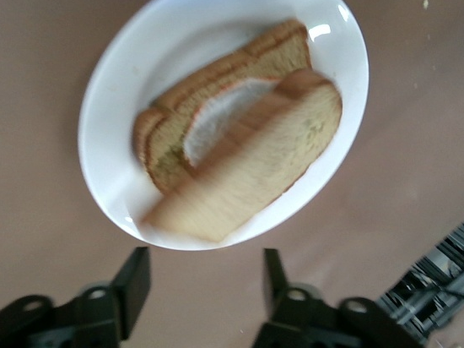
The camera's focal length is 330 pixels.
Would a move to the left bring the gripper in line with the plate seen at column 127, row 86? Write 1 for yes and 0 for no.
1
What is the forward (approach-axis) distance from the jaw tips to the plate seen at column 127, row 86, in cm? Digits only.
5.0
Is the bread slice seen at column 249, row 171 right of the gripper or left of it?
right
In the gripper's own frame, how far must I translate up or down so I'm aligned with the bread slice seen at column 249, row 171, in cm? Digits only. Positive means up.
4.0
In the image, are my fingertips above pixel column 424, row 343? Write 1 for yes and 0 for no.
1
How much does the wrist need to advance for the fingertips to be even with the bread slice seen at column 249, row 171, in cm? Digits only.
4.0
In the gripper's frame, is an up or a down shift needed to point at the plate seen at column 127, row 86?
up
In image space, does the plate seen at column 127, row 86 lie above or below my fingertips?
above
